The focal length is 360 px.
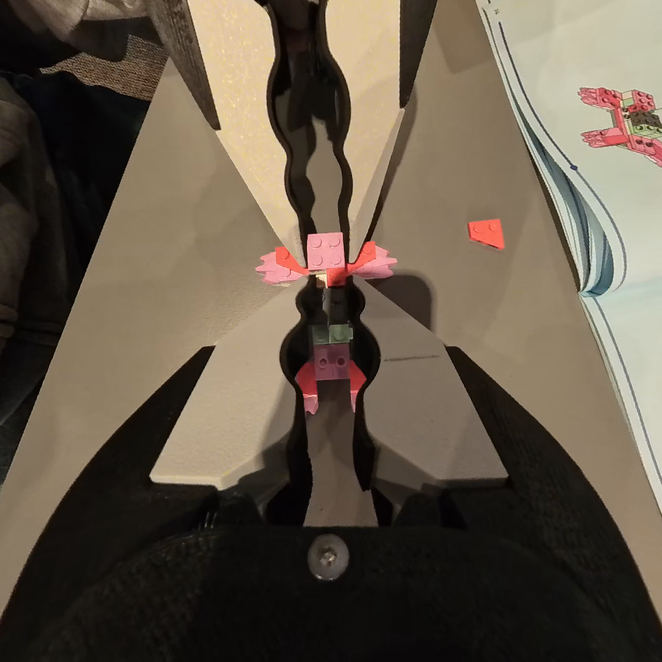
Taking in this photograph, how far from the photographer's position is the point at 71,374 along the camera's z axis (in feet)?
0.586

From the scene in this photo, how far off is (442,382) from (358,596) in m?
0.049

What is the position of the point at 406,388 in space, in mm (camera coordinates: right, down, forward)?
(18, 13, 84)

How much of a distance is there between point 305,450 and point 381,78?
15.6 centimetres

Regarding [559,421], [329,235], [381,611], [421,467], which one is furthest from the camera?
[559,421]

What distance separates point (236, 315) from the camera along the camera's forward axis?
18.0cm

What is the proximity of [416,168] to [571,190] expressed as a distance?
7.8 cm

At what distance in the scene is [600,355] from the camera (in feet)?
0.588

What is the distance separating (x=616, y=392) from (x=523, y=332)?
54 millimetres

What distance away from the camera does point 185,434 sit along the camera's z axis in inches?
2.91

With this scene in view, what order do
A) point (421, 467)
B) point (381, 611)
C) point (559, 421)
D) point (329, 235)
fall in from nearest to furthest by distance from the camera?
point (381, 611), point (421, 467), point (329, 235), point (559, 421)

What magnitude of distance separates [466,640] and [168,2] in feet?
0.540

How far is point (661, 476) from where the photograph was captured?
0.572ft

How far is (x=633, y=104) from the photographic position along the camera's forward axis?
0.176 meters

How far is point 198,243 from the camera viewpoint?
182 millimetres

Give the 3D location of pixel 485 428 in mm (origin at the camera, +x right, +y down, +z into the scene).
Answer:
(32, 20, 75)

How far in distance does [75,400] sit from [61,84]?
283 millimetres

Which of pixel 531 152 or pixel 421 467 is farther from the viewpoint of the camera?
pixel 531 152

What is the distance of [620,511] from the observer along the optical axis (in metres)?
0.174

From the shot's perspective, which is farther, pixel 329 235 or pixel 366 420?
pixel 329 235

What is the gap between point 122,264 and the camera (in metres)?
0.182

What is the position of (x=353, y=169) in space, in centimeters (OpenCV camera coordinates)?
(0.9, -6.2, 13.3)
